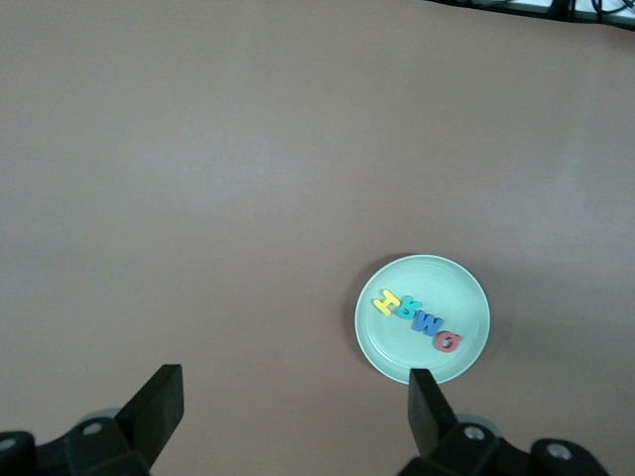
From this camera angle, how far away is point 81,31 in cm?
59.6

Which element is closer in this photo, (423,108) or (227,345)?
(423,108)

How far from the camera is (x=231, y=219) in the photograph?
604 mm

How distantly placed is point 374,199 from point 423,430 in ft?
1.58

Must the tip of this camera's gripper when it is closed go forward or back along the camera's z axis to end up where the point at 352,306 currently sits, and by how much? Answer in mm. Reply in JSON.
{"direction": "forward", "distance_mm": 438}

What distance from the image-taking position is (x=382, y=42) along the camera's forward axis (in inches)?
22.56

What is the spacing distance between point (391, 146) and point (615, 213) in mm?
350

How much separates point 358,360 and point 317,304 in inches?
4.31

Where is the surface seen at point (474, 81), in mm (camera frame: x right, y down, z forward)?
(230, -239, 569)

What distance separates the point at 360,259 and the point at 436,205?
14.1cm

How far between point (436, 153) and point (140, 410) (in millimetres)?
548

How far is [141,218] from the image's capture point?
0.61m

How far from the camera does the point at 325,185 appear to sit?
592 millimetres

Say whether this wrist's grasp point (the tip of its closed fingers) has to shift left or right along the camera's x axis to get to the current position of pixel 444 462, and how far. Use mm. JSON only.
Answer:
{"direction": "right", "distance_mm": 39}

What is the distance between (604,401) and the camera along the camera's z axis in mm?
590

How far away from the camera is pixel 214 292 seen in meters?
0.61

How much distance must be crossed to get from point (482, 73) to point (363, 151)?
0.21 meters

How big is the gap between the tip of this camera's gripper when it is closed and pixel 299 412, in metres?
0.50

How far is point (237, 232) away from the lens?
605 mm

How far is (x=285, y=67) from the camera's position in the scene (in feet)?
1.91

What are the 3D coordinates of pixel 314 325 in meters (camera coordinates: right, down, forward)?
(-0.010, 0.132, 0.608)

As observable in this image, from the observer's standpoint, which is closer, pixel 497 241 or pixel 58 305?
pixel 497 241

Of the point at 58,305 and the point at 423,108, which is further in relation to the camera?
the point at 58,305

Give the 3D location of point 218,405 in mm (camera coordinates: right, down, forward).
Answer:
(-167, 267, 626)

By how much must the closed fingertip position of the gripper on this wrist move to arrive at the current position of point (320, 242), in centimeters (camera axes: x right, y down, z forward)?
(1.1, -6.2, 43.4)
